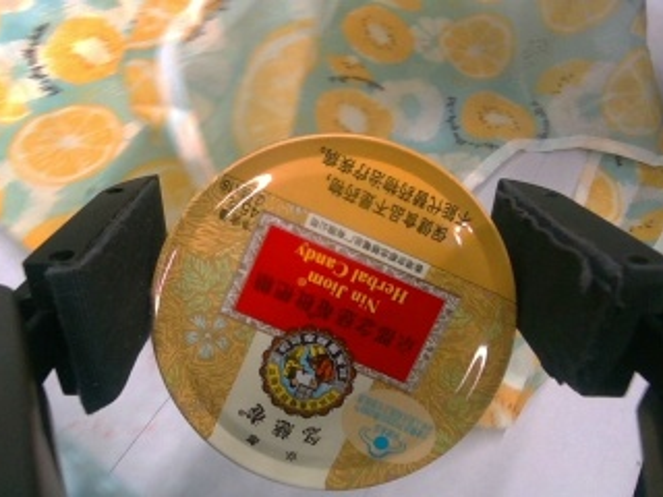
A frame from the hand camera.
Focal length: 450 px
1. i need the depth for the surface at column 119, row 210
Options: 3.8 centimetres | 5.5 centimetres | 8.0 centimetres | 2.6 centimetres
8.0 centimetres
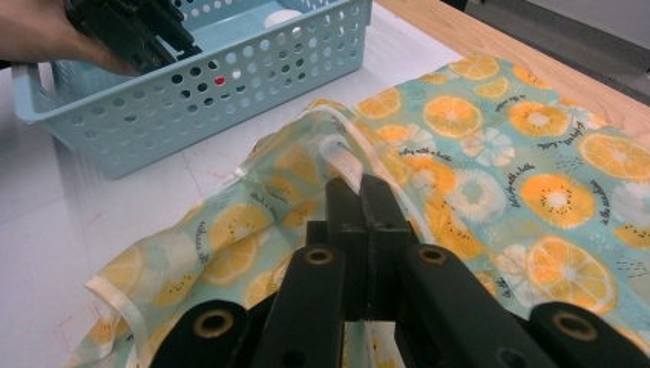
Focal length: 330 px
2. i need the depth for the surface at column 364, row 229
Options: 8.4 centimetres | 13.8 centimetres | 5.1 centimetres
8.4 centimetres
